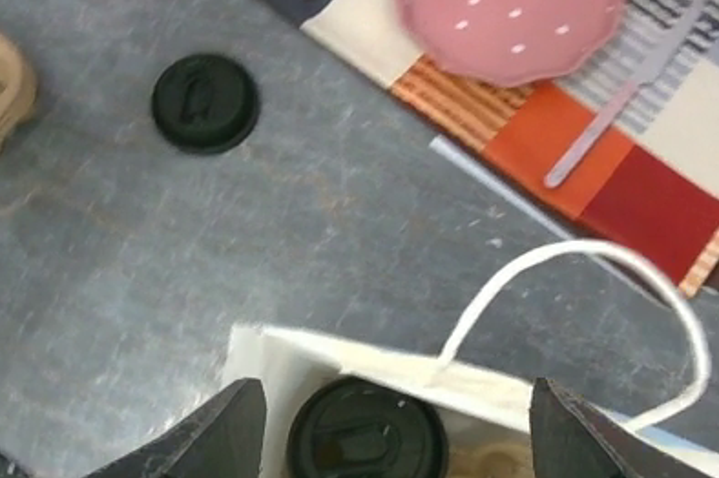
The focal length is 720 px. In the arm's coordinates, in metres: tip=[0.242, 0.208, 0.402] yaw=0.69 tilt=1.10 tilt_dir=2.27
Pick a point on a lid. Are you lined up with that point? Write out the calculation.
Lid: pixel (365, 446)
Spot straight below the gripper: (411, 437)
Offset right in the image ≈ -0.024 m
Offset up in the image ≈ -0.004 m
Image right, in the arm's axes = (cos(yaw), sin(yaw)) = (cos(0.69), sin(0.69)) = (0.771, 0.637)
Image up, in the arm's axes = (-sin(yaw), cos(yaw)) = (-0.637, 0.771)
Move = offset right × image right + offset up × image up = -0.024 × (0.771, 0.637) + (-0.004) × (-0.637, 0.771) = (-0.016, -0.018) m
Goal = tip + move = (0.242, 0.208) + (-0.016, -0.018) = (0.226, 0.190) m
Length of the move = √((-0.016)² + (-0.018)²) = 0.024 m
Lined up (within 0.02 m)? 0.024 ≥ 0.02, so no
